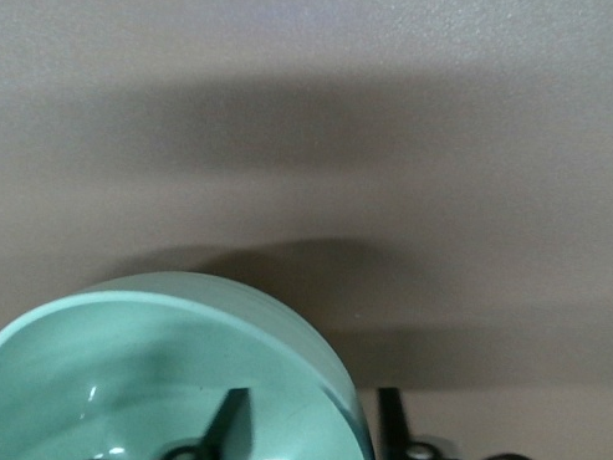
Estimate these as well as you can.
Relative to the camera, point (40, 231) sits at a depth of 197 mm.
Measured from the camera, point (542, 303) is 171 mm away.
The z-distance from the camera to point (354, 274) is 180 mm.
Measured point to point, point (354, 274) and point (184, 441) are 98 mm apart.
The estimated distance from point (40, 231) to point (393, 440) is 157 mm.
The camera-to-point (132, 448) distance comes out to 200 mm.
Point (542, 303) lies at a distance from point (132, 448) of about 172 mm.
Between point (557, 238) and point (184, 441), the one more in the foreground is point (557, 238).
